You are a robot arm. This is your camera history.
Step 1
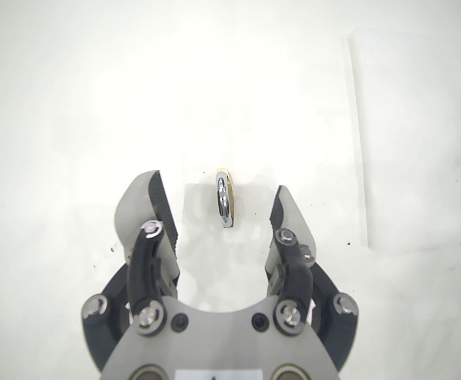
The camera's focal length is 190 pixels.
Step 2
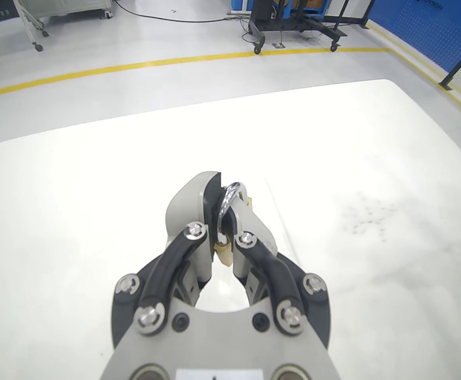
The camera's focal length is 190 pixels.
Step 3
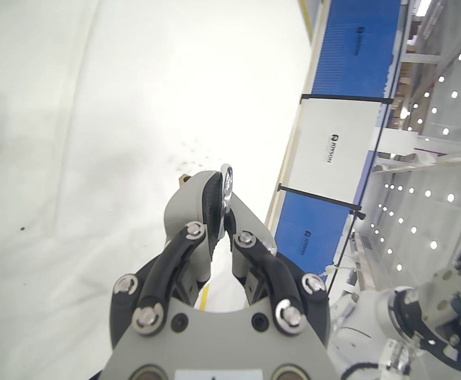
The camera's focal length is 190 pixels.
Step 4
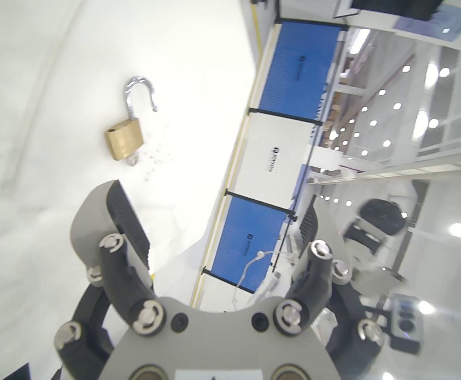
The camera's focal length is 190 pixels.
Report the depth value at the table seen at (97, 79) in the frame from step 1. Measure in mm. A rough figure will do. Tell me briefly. 170 millimetres or so.
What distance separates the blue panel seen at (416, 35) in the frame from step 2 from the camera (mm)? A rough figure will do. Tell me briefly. Looks like 2122 millimetres.
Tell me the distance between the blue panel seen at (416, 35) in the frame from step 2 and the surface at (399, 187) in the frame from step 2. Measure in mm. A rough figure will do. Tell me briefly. Roughly 3273 millimetres.
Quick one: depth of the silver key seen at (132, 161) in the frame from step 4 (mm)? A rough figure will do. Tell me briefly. Approximately 243 millimetres.
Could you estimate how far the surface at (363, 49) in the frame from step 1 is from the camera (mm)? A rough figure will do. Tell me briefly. I'd say 167 millimetres.
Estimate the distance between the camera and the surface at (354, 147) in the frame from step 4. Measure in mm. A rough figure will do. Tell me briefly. Around 6305 millimetres.
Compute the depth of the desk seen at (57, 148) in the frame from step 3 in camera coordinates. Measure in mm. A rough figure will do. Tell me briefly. Close to 117 millimetres.
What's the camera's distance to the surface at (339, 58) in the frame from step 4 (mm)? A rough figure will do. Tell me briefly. I'd estimate 2720 millimetres.
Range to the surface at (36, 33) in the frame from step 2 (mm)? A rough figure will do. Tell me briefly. It's 1818 millimetres away.
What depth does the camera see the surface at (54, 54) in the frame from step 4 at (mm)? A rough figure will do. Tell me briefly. The depth is 129 millimetres.
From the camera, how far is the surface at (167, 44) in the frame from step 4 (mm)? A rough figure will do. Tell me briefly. Depth: 228 millimetres.
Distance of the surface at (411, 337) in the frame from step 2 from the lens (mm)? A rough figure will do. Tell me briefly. It's 239 millimetres away.
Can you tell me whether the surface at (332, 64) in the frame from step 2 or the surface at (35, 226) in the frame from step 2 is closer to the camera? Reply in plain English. Going with the surface at (35, 226) in the frame from step 2.
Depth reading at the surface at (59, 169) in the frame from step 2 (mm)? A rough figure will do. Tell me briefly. Looks like 286 millimetres.
